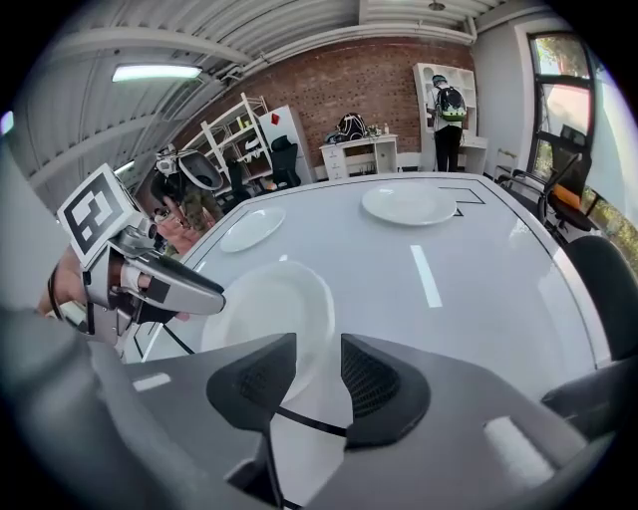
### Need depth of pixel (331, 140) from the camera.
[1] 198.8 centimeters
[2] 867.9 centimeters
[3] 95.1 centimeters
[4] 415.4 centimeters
[1] 198.8 centimeters

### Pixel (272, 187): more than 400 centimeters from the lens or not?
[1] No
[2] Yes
[1] No

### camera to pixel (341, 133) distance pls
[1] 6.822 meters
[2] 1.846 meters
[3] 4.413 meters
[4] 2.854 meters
[2] 1.846 meters

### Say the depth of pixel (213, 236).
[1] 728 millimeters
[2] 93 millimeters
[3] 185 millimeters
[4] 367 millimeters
[4] 367 millimeters

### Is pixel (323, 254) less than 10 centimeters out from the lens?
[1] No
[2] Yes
[1] No

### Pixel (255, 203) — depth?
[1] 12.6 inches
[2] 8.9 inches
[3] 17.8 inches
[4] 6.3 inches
[3] 17.8 inches

